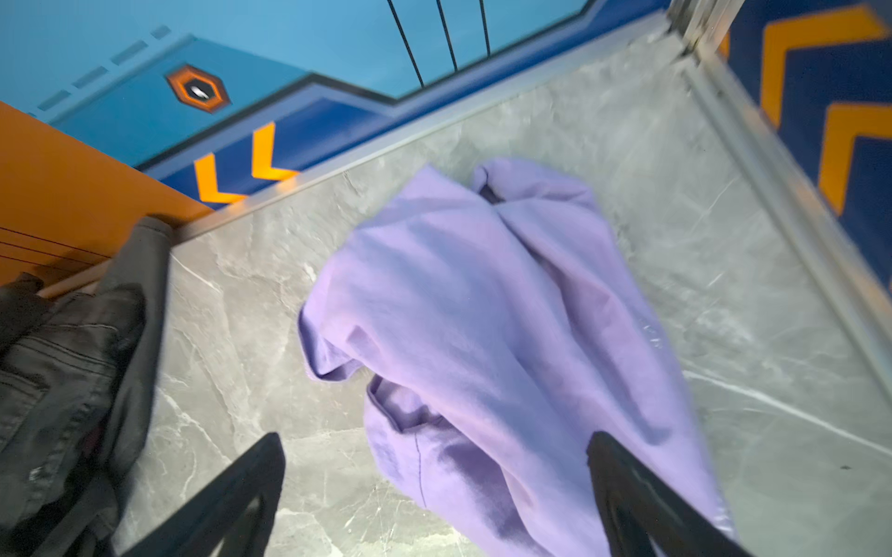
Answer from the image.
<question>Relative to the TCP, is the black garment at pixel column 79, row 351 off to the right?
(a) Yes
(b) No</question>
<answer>b</answer>
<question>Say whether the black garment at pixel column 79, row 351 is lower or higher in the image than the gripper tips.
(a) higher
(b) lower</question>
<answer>a</answer>
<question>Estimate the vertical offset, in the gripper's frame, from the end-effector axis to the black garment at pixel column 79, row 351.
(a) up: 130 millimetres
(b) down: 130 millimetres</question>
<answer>b</answer>
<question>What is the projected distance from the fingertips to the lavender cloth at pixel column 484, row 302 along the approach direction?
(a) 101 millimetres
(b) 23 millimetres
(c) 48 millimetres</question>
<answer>a</answer>
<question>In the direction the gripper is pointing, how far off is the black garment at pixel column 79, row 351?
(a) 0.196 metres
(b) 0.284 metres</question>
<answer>a</answer>
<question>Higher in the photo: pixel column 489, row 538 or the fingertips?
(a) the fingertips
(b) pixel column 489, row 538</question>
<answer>a</answer>
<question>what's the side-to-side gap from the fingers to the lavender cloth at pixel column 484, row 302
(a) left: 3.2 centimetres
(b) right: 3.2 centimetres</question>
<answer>b</answer>
